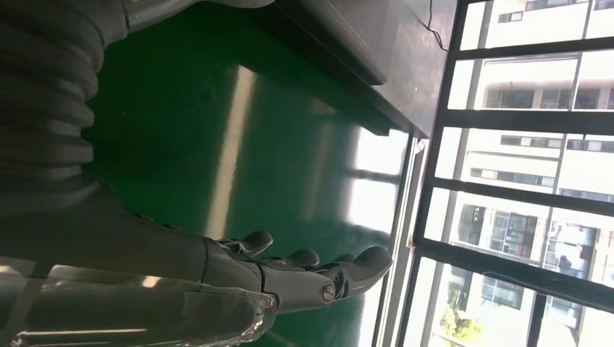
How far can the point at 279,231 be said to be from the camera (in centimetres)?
42.5

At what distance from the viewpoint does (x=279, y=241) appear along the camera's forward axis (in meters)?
0.429
